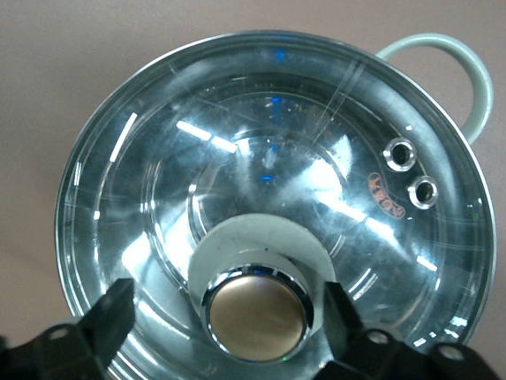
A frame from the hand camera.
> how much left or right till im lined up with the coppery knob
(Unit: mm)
Right 14 mm.
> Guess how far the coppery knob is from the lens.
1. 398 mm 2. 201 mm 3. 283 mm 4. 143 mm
4
